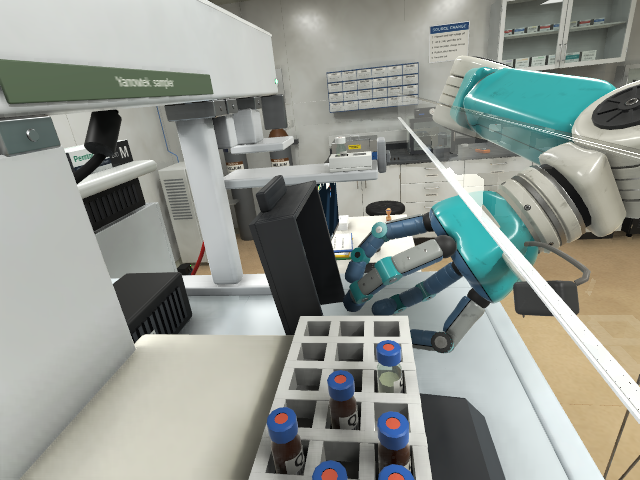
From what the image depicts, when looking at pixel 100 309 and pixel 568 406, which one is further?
pixel 568 406

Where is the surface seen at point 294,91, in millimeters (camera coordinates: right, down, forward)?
(-263, -1532, 3717)

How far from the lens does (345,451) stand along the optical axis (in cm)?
14.7

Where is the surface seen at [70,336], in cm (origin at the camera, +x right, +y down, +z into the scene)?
(-13.2, 5.1, 19.1)

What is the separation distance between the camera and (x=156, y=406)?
0.193 meters

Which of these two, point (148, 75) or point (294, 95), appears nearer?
point (148, 75)

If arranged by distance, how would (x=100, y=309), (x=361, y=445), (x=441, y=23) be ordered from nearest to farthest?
(x=361, y=445) < (x=100, y=309) < (x=441, y=23)

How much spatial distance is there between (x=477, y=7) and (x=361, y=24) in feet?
3.402

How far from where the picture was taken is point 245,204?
156.14 inches

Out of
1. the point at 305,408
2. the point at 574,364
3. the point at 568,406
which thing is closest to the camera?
the point at 305,408

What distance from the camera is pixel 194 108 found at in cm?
37.4

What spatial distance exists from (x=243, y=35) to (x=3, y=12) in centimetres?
33.6

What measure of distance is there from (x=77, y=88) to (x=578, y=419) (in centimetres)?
215.5

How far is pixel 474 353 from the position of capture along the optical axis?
1.057ft

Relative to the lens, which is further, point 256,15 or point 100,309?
point 256,15

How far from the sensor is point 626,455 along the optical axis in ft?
4.840

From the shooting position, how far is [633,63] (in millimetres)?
3238

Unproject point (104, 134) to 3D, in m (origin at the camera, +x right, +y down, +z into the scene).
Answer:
(-0.173, -0.085, 0.290)

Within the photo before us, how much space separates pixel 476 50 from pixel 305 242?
149.65 inches

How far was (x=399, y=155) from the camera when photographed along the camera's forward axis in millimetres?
3443

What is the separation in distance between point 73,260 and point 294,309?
5.35 inches

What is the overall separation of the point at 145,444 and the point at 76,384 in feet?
0.183

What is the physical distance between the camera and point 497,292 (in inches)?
9.71
